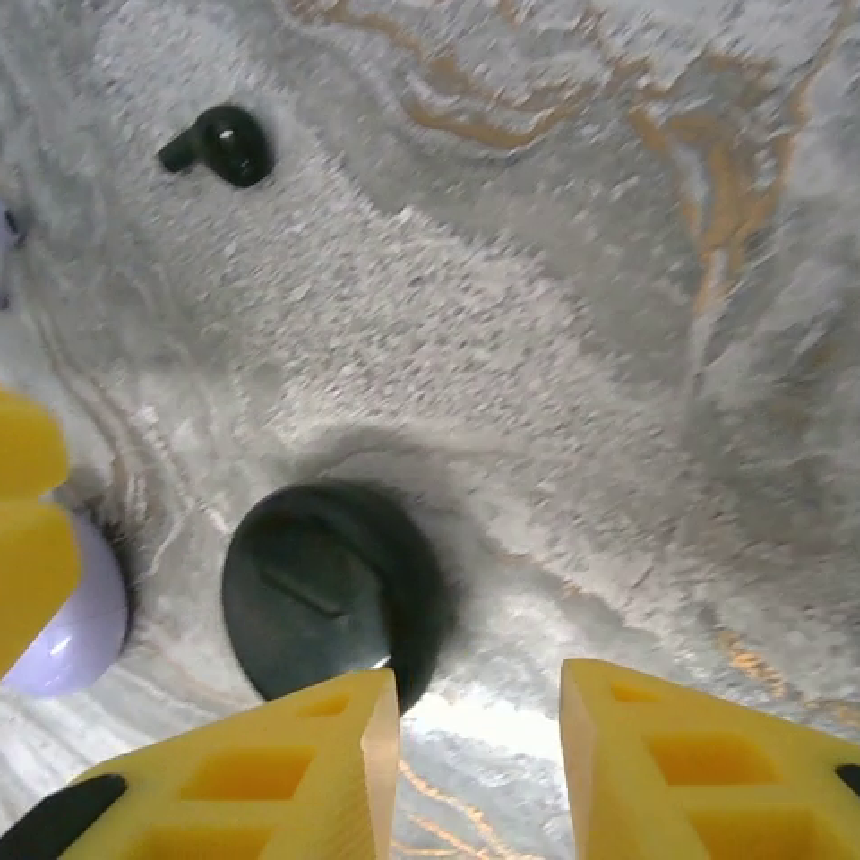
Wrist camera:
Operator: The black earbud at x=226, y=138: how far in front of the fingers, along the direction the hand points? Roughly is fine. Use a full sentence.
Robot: The fingertips would draw level with the black earbud at x=226, y=138 after a forward move of 8 cm.
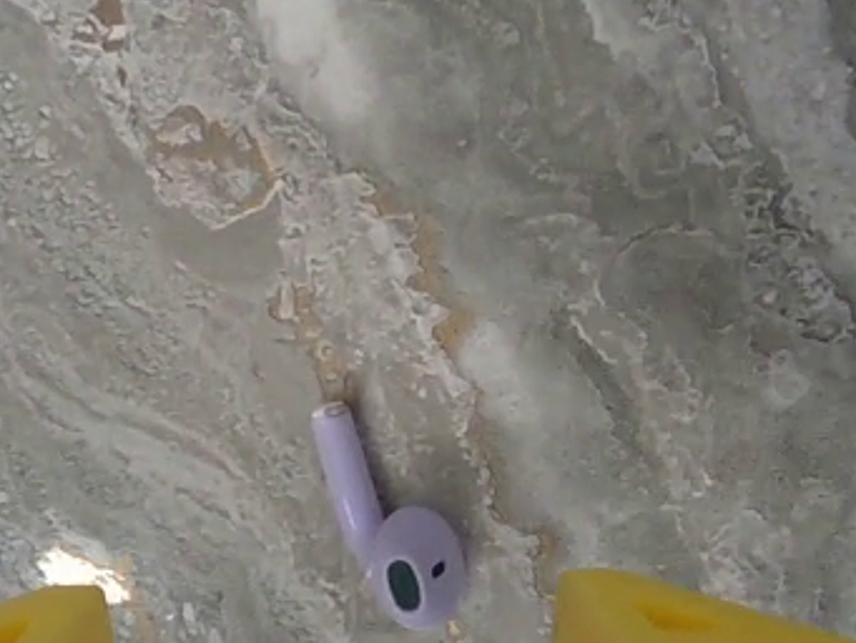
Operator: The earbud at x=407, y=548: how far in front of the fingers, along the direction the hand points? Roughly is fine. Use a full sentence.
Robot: The fingertips would draw level with the earbud at x=407, y=548 after a forward move of 3 cm.
